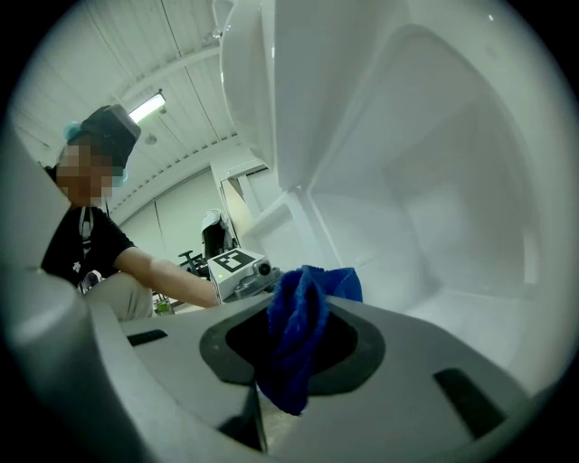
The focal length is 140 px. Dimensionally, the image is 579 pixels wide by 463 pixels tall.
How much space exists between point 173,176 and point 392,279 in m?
3.712

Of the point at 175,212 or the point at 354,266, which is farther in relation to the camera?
the point at 175,212

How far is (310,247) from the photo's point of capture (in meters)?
0.258

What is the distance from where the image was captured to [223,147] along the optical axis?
8.294 ft

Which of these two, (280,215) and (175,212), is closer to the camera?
(280,215)

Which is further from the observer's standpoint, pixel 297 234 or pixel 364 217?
pixel 297 234

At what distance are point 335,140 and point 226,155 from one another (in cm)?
311.0

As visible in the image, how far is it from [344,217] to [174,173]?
3.630 m

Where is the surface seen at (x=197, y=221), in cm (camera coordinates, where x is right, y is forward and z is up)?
(-190.7, 244.7, 14.6)

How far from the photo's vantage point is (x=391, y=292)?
0.223m

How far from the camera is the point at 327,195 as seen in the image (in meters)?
0.229

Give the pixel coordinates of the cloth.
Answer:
[293, 338]

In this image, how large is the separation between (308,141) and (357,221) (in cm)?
16.2

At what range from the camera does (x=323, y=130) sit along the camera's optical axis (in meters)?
0.108

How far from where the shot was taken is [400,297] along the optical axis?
0.222 m

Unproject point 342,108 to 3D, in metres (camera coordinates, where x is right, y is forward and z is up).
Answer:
(0.037, 0.078, 0.088)

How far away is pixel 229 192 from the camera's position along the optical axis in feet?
7.348

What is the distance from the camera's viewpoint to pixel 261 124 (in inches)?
4.62
